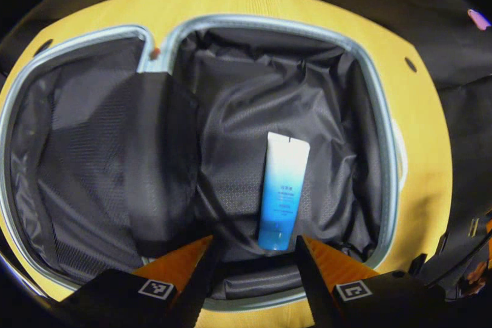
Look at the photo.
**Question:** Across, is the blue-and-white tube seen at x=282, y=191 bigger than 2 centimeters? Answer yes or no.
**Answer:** Yes.

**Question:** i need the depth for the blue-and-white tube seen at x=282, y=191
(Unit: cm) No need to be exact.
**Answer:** 18

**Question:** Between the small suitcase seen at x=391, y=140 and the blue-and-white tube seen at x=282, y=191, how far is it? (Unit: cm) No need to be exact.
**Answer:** 12

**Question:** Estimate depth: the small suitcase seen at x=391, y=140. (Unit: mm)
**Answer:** 158

